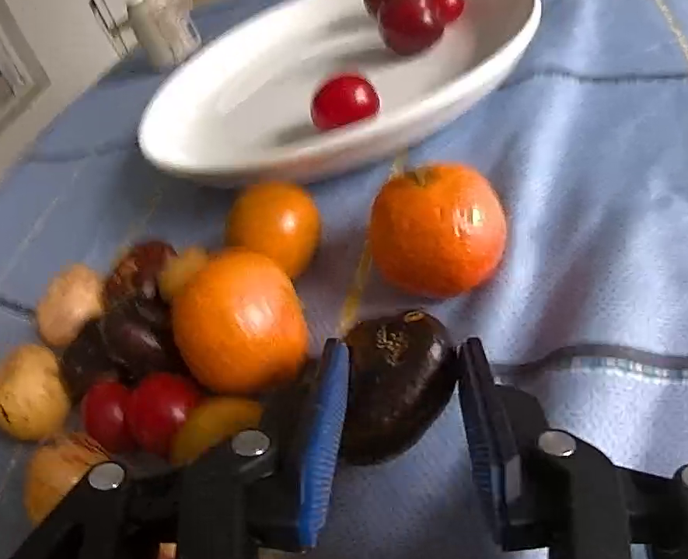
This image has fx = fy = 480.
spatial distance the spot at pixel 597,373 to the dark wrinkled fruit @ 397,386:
5.8 centimetres.
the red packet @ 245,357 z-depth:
Not in view.
